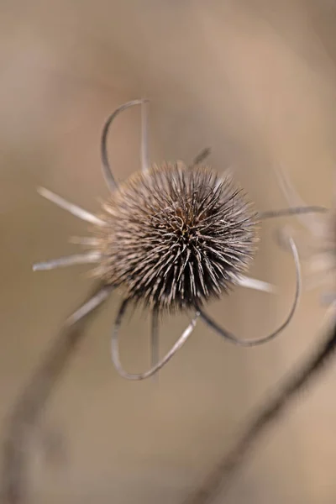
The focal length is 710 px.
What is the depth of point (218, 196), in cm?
17.1
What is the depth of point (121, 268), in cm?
18.8
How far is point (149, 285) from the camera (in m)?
0.184
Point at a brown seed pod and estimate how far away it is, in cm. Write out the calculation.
Pixel: (170, 244)
Endpoints: (102, 160), (273, 337)
Size in pixels = √((273 − 102)² + (337 − 160)²) = 246 px
True size ≈ 6.2 cm
Depth = focal length × true size ÷ size in pixels = 710 × 6.2 ÷ 246 = 17.9 cm
